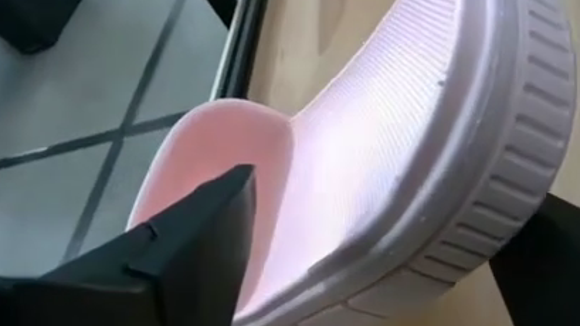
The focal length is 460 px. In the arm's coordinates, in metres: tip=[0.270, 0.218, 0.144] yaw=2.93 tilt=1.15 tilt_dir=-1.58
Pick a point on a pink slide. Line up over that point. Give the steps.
Pink slide: pixel (345, 261)
Spot straight below the gripper: below the picture
Offset right in the picture ≈ -0.005 m
Offset up in the picture ≈ -0.021 m (measured parallel to the ground, though from here the point appears above the landing spot)
Picture right, in the arm's axes = (cos(yaw), sin(yaw)) = (cos(2.93), sin(2.93)) = (-0.978, 0.210)
Picture up, in the arm's axes = (-sin(yaw), cos(yaw)) = (-0.210, -0.978)
Move = offset right × picture right + offset up × picture up = -0.005 × (-0.978, 0.210) + (-0.021) × (-0.210, -0.978) = (0.009, 0.019) m
Goal = tip + move = (0.270, 0.218) + (0.009, 0.019) = (0.279, 0.237) m
Length of the move = √(0.009² + 0.019²) = 0.021 m
Lined up before the move (within 0.02 m)? 0.021 ≥ 0.02, so no
